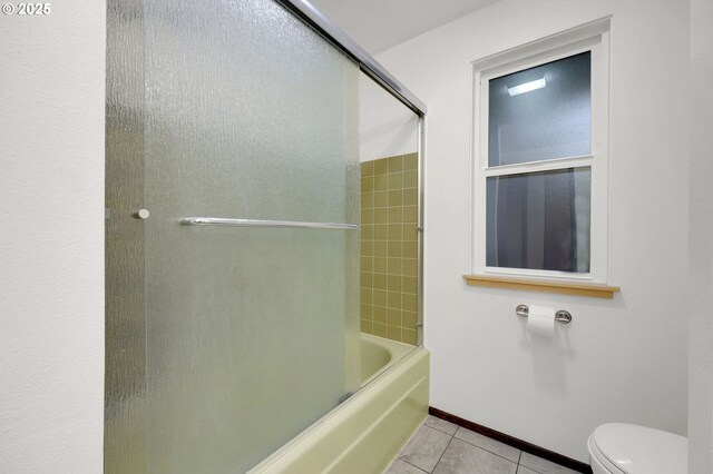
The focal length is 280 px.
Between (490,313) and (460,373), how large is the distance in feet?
1.40

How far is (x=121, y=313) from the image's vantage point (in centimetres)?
57

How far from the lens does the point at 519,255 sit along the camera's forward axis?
159cm

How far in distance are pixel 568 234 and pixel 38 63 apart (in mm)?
1906

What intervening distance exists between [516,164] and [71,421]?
6.31 feet

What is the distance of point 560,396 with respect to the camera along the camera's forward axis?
1.38m

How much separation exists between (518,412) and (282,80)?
1.93 metres

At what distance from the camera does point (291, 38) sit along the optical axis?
0.94m

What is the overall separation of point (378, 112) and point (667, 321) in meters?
1.97

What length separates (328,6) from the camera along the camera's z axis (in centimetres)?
169

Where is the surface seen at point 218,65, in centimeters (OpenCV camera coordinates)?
(-37, -46, 74)

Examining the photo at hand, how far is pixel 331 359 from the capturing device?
1114 mm

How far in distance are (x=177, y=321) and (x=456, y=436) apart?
5.39ft

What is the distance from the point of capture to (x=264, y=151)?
0.85 meters

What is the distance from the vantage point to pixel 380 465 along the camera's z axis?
129 cm

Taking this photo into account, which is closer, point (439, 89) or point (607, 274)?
point (607, 274)

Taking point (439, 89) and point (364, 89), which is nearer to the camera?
point (439, 89)

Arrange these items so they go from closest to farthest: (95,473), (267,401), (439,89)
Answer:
1. (95,473)
2. (267,401)
3. (439,89)

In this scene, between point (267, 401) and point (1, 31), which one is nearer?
point (1, 31)

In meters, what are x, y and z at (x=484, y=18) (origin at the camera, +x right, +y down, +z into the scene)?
(0.74, -1.27, 1.60)

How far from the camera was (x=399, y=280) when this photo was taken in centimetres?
195

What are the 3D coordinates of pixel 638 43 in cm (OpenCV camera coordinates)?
(126, -86, 123)

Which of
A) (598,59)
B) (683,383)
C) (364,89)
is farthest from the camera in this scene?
(364,89)
